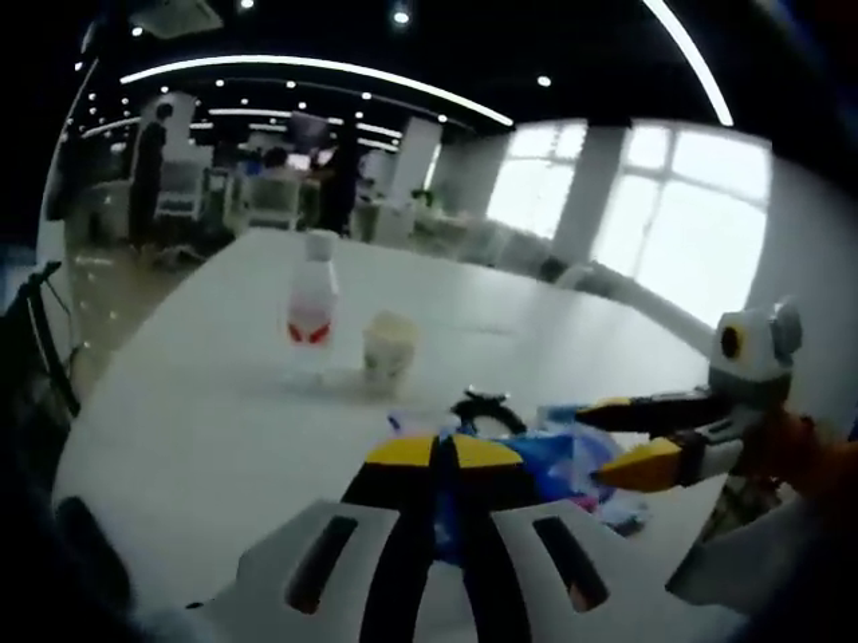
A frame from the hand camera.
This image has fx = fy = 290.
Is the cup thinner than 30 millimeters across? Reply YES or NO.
NO.

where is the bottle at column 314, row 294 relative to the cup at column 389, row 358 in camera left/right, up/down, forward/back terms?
Left 68 millimeters, then up 69 millimeters, then back 47 millimeters.

